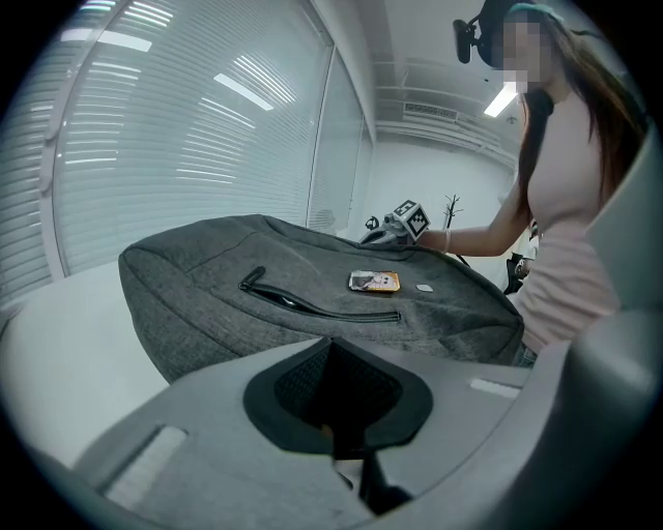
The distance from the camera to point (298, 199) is 0.89m.
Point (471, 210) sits 2.41m from the camera.
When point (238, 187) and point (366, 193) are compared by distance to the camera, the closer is point (238, 187).
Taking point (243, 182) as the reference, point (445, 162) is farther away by 1.89m.
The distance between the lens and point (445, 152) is 2.36m.
